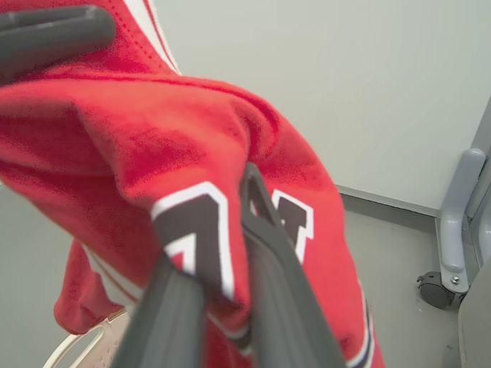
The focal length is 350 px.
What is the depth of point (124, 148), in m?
0.08
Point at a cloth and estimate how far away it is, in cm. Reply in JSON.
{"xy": [120, 140], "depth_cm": 8.3}
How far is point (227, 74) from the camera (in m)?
0.81
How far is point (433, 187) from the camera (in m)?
0.72
